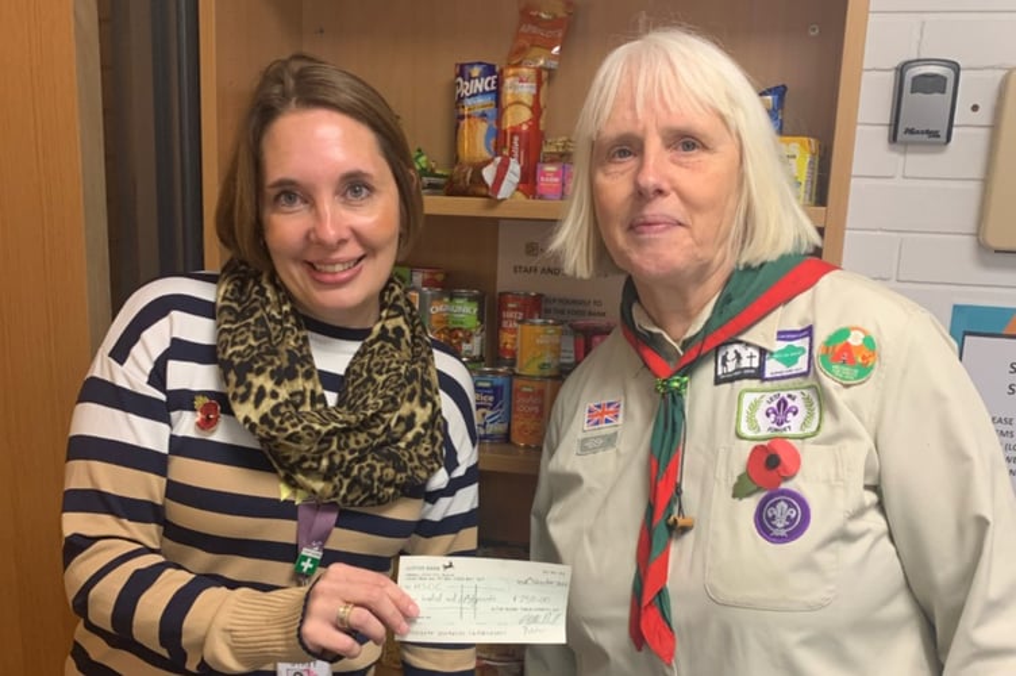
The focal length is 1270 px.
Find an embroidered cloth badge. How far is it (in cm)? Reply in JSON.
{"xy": [778, 413], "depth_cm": 133.0}
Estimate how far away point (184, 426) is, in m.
1.338
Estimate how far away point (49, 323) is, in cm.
158.1
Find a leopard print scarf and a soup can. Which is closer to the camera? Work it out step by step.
Leopard print scarf: at (299, 410), depth: about 133.1 cm
Soup can: at (512, 318), depth: about 170.3 cm
Compare the depths: 133.1 < 170.3
Closer: leopard print scarf
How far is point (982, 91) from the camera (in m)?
1.658
